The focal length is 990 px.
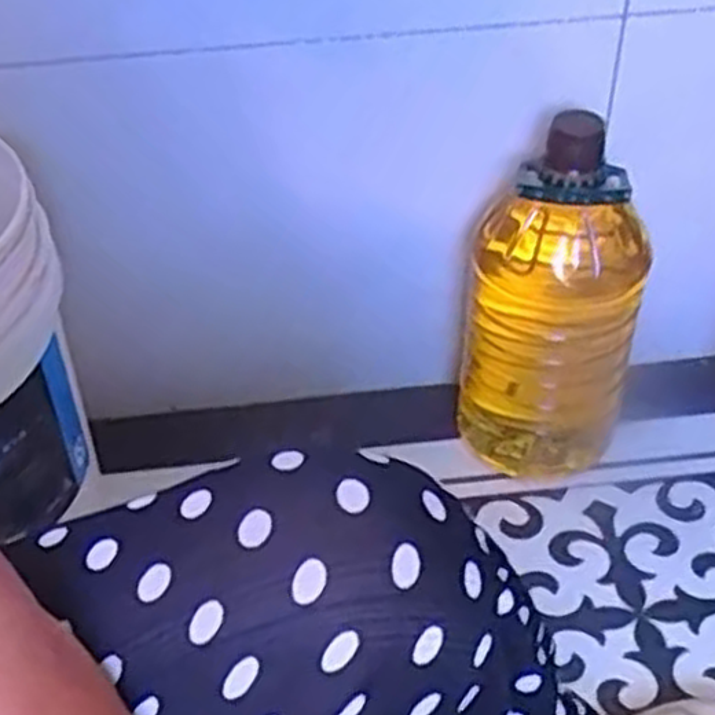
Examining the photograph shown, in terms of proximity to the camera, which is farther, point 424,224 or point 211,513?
point 424,224

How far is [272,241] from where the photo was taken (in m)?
1.068

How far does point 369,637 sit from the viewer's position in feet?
1.158

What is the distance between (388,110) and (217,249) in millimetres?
265

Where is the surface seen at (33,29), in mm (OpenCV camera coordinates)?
(-311, -314, 964)

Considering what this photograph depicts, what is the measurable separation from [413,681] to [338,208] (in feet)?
2.334

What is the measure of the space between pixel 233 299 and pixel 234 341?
0.174ft

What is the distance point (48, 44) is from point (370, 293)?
0.401m

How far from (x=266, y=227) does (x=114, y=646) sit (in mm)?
746

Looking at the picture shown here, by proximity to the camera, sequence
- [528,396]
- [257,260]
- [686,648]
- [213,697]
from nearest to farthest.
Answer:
[213,697]
[686,648]
[528,396]
[257,260]

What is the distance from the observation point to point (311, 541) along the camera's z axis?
1.162 ft

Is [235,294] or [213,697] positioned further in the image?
[235,294]

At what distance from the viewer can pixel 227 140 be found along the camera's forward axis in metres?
0.975

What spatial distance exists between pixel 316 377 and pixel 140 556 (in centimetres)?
76.1

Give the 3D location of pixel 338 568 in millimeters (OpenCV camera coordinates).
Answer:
(-7, 76, 351)

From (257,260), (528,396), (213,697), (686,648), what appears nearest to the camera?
(213,697)

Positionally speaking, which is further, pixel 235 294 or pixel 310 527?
pixel 235 294

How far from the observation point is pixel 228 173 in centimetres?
101.0

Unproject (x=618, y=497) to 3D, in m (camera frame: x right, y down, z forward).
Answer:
(0.254, 0.137, 0.961)

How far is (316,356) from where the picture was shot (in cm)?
112.1

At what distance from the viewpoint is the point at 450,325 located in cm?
103.0

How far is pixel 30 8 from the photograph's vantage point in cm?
96.4

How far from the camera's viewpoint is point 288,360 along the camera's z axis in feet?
3.712
